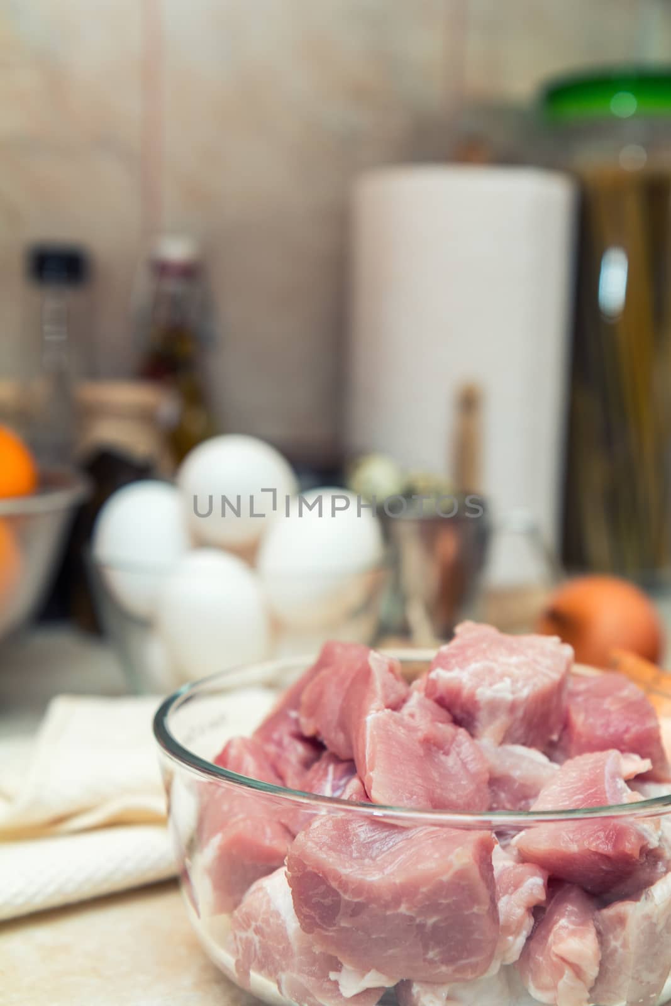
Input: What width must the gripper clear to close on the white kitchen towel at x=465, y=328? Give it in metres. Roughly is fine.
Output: 0.12 metres.
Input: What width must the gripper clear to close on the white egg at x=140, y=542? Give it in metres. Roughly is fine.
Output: 0.04 metres.
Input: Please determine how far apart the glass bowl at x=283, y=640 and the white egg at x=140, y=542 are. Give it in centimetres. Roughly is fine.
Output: 7 centimetres.
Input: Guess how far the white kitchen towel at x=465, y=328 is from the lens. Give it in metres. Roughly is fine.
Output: 0.88 metres.
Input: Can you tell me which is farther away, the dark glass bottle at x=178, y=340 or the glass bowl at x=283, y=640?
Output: The dark glass bottle.
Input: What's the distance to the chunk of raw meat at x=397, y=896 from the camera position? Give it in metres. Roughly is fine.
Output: 0.45 metres.
